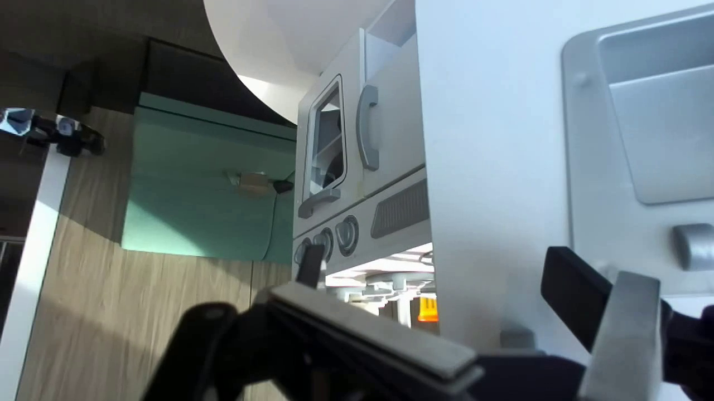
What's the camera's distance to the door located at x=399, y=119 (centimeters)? Roughly 50.1 cm from the viewpoint.
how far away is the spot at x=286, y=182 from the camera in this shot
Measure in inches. About 94.6 in from the camera.
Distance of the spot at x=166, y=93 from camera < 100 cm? no
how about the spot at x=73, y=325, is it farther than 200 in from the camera no
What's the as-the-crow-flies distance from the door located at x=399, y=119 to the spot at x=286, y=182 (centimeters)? The distance is about 196.2 cm.
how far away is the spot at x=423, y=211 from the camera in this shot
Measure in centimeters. It's 43.0 cm away.
